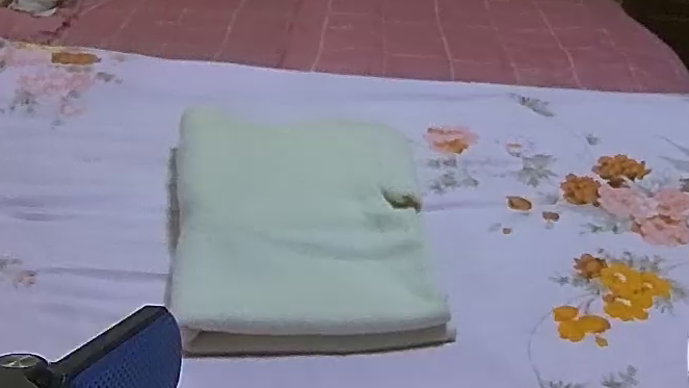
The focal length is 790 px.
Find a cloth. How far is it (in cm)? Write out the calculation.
Position in the image: (301, 241)
Endpoints: (178, 229), (422, 229)
Span in the image = 422 - 178 = 244 px
Physical span ≈ 17.5 cm
Distance from the camera = focal length · physical span / span in the image = 790 · 17.5 / 244 = 56.7 cm
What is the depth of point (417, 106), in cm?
81.3
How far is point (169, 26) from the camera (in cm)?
196.4
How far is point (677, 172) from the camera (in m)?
0.749
